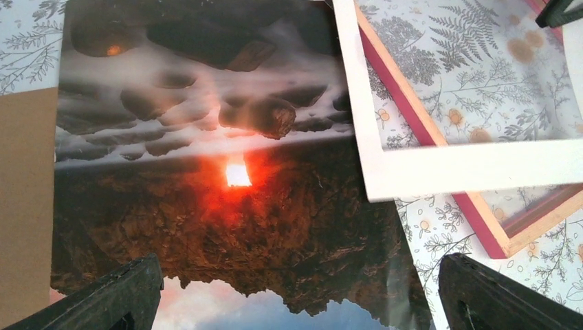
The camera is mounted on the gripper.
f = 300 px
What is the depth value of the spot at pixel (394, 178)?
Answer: 0.30 m
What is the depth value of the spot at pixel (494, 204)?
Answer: 0.32 m
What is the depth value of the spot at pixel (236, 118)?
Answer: 0.30 m
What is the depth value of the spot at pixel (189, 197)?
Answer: 0.26 m
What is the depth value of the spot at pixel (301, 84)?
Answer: 0.32 m
